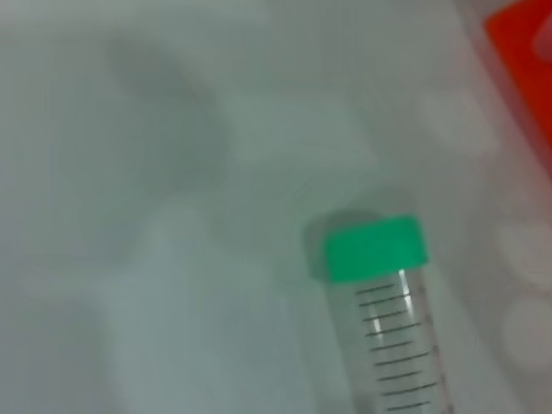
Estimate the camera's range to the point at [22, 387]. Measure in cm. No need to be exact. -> roughly 16 centimeters
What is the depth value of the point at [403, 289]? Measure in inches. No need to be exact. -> roughly 7 inches
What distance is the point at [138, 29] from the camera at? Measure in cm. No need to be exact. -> roughly 18 centimeters
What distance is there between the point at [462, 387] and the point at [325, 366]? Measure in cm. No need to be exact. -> roughly 3 centimeters
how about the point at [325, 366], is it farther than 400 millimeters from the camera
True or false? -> false
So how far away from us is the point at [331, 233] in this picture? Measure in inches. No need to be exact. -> roughly 7 inches
